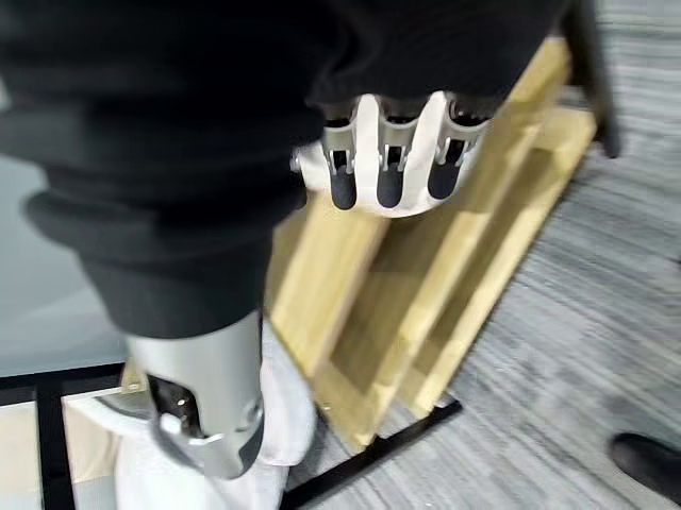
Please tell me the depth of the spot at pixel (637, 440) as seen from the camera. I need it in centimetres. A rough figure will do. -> ~48 centimetres
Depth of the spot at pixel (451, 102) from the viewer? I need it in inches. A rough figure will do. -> ~4 inches
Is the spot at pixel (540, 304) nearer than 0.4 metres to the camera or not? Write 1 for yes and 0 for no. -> 0
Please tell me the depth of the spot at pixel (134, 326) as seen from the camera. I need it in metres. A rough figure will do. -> ~0.06 metres
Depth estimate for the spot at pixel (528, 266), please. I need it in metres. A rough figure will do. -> ~0.60 metres
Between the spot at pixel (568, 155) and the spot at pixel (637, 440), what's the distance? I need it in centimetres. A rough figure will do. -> ~43 centimetres
